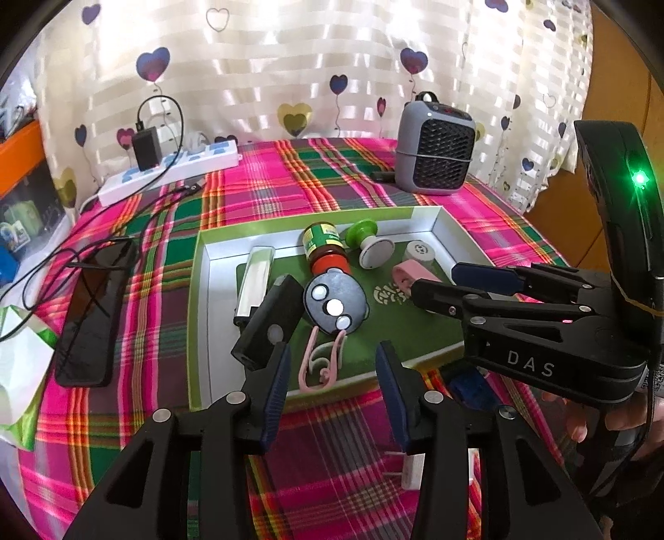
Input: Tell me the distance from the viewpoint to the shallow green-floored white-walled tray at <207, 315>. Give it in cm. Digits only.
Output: 17.7
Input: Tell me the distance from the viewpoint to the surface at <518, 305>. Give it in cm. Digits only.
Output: 9.5
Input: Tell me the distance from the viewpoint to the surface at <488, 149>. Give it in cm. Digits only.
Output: 56.9
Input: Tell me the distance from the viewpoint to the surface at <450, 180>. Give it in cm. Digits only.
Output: 30.7
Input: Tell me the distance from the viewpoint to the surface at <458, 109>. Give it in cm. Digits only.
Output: 25.2
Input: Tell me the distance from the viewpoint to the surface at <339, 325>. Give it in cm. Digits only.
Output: 17.2
